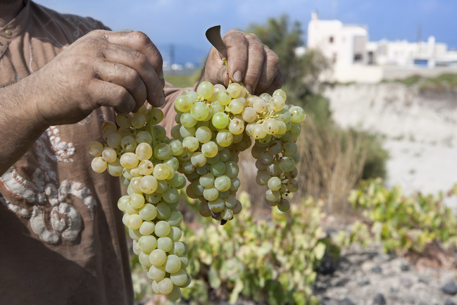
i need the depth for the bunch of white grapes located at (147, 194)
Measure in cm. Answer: About 58.8 centimeters.
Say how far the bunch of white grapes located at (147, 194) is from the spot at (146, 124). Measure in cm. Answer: Best guess: 8.9 centimeters.
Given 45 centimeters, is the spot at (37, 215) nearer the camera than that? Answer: no
